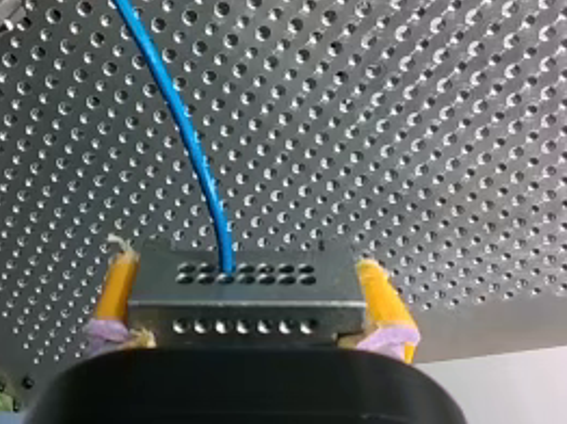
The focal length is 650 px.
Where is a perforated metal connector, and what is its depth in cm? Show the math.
Position in the image: (288, 299)
Edges: (133, 291), (364, 303)
Size in the image = √((364 − 133)² + (303 − 291)²) = 231 px
Actual size ≈ 4.0 cm
Depth = focal length × actual size / size in the image = 650 × 4.0 / 231 = 11.3 cm
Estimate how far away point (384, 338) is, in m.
0.12
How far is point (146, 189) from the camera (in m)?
0.47
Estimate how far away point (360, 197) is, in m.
0.46
